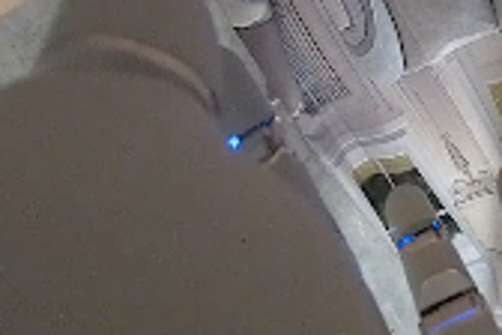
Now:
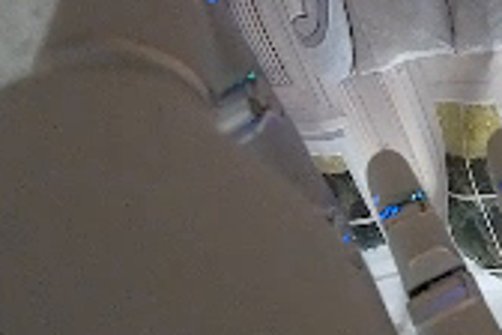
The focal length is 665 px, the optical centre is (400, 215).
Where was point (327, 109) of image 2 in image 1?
[386, 111]
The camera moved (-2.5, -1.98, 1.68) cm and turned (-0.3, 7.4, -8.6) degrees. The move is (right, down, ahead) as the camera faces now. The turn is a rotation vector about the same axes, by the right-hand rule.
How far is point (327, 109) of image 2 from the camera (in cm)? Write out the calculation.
Same point in image 1: (386, 111)
Lens distortion: small, but non-square pixels can throw off triangulation
Estimated depth ≈ 104.1 cm
